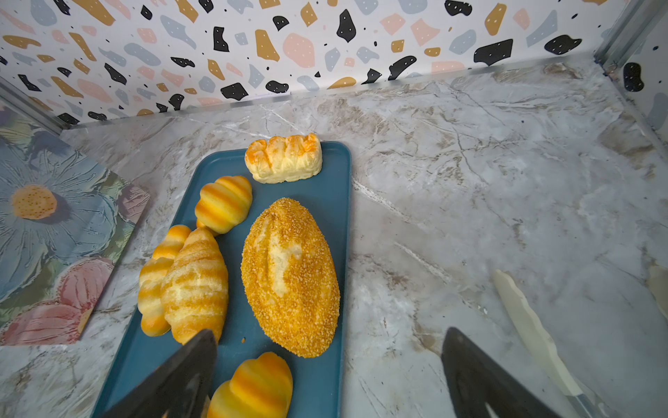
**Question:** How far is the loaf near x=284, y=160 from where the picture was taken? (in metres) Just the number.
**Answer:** 0.325

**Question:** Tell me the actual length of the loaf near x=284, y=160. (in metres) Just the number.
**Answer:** 0.109

